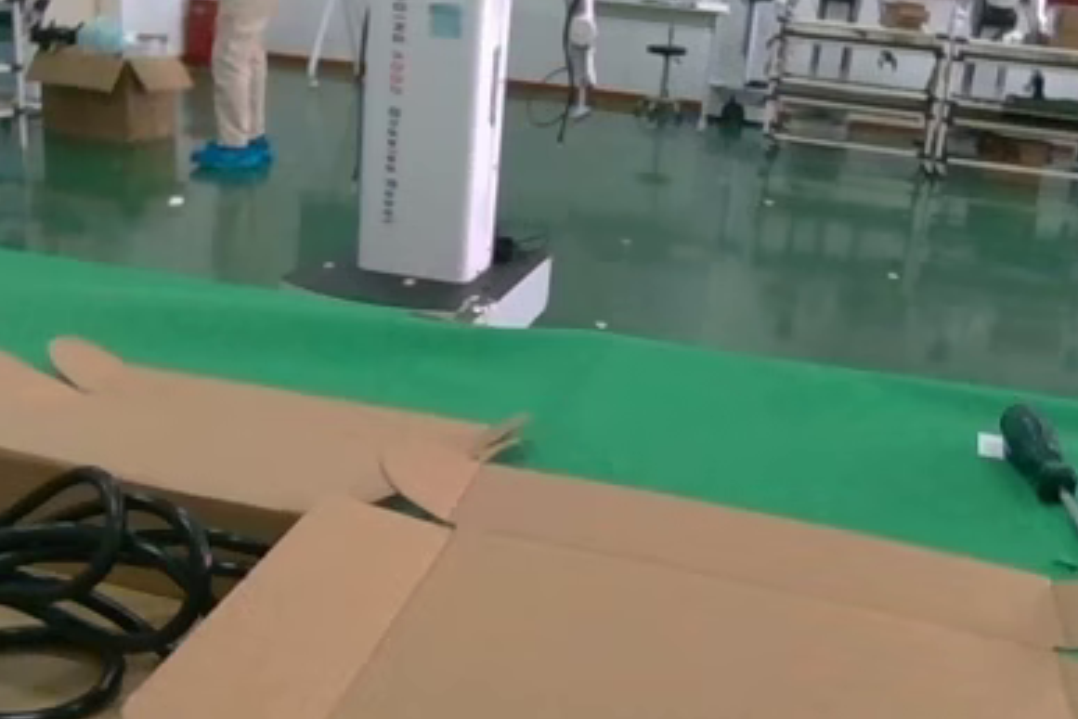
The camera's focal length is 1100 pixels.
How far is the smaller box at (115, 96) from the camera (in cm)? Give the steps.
Real size ≈ 60.6 cm
Edges: (44, 90), (177, 103)
Size in pixels = √((177 - 44)² + (103 - 90)²) = 134 px
Distance from the camera = focal length × real size / size in pixels = 1100 × 60.6 / 134 = 497.5 cm
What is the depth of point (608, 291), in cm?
362.4
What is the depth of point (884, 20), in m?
6.521
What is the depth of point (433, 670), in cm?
34.9
